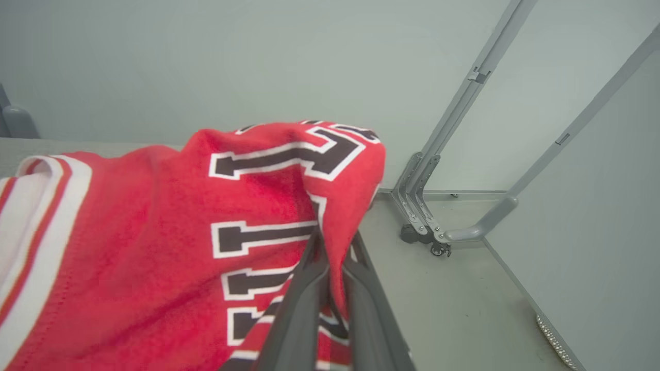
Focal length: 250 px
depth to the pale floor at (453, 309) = 69.0 centimetres.
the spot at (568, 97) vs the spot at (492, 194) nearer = The spot at (568, 97).
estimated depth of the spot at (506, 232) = 70.3 centimetres.
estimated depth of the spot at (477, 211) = 105.6 centimetres.
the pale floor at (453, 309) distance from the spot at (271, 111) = 70.7 centimetres.
